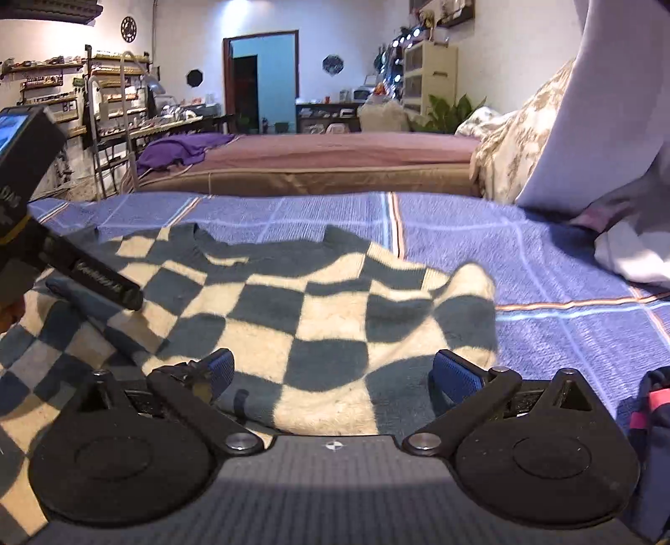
distance between the brown mattress located at column 318, row 167 and the blue bedspread located at column 566, row 318 (inches) ... 29
distance between the purple cloth located at column 180, row 149 and the spot at pixel column 268, row 451 (inches) ... 40
distance between the spot at pixel column 313, row 291 and the spot at pixel column 545, row 364 (inches) ... 8
distance between the spot at pixel column 472, row 294 and the spot at pixel column 321, row 380 (inches) ... 5
distance between the spot at pixel column 552, row 360 and the spot at pixel column 398, row 51 (inches) ... 139
depth order the blue bedspread located at column 566, row 318 vs the purple cloth located at column 180, row 149 - farther ... purple cloth
depth reading for the brown mattress located at column 318, row 167 (inches) ... 33
the spot at pixel column 313, row 291 depth from viewpoint (inches) ... 10
